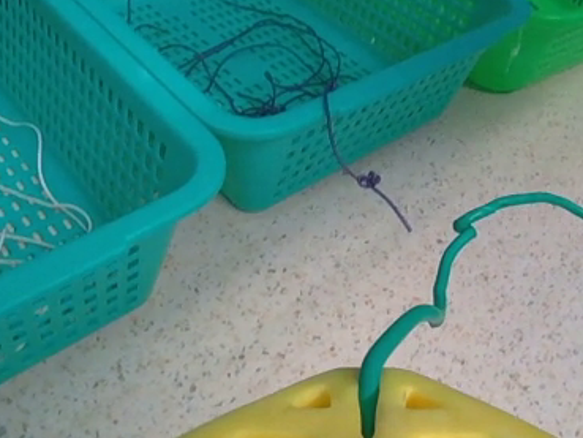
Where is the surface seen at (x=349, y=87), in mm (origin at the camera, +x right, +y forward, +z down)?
(32, 325, -70)

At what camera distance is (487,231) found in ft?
1.329

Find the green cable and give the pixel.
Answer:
(449, 268)

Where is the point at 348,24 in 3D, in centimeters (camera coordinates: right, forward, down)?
(5.1, 53.5, -17.3)

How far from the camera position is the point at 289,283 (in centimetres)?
36.8

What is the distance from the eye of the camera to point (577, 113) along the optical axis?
0.505m

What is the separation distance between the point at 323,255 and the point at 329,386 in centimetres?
29.8

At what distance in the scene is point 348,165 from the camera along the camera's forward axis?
0.432 metres

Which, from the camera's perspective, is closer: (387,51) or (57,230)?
(57,230)

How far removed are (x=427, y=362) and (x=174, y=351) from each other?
0.135 m

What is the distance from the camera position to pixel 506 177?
44.2 centimetres

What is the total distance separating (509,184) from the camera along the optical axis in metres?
0.438

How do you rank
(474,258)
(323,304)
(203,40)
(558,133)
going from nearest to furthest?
(323,304) → (474,258) → (558,133) → (203,40)

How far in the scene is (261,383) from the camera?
12.78 inches

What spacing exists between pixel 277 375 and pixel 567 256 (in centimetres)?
20.9

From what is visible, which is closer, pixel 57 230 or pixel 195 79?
pixel 57 230

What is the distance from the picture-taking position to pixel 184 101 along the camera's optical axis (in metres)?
0.308

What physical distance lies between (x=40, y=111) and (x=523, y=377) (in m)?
0.340
